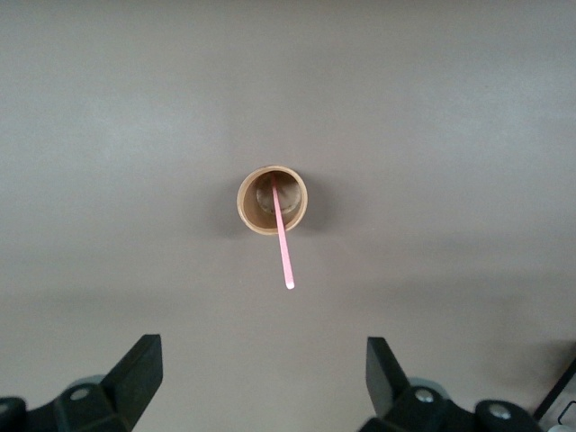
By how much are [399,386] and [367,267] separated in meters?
0.435

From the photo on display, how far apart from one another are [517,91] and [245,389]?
621 millimetres

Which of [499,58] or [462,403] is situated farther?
[462,403]

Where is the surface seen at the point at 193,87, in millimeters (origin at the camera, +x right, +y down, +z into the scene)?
(-142, -190, 507)

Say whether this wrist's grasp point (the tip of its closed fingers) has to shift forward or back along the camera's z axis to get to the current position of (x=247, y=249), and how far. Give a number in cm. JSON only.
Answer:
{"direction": "forward", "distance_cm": 37.6}

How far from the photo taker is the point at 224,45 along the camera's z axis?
49.7cm

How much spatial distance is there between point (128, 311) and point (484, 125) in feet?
2.030

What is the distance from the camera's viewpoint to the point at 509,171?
20.12 inches

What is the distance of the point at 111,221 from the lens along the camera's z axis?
1.772 ft

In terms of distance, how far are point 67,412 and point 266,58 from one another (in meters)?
0.492

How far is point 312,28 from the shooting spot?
19.30 inches

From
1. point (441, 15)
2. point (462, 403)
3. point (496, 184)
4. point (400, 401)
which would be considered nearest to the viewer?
point (400, 401)

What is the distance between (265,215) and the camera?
1.588 ft

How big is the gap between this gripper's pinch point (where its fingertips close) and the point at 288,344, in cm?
42.4

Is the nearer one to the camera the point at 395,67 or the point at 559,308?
the point at 395,67

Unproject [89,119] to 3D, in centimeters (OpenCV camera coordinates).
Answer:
(-30.1, -14.7, 51.8)

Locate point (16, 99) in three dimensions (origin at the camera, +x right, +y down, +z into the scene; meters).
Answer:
(-0.409, -0.177, 0.516)

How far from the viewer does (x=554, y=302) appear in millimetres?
538

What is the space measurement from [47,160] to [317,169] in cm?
41.3

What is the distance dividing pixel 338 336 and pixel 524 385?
0.314 m

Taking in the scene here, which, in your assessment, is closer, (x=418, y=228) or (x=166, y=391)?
(x=418, y=228)

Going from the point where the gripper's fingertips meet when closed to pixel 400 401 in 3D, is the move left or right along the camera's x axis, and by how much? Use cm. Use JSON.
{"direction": "right", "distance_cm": 4.4}

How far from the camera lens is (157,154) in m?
0.523

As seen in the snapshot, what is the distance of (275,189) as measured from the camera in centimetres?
48.2

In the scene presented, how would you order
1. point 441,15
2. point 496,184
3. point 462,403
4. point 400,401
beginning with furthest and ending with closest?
1. point 462,403
2. point 496,184
3. point 441,15
4. point 400,401

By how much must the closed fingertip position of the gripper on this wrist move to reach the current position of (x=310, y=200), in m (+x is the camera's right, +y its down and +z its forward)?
(0.042, -0.086, 0.362)

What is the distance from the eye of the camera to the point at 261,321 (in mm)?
557
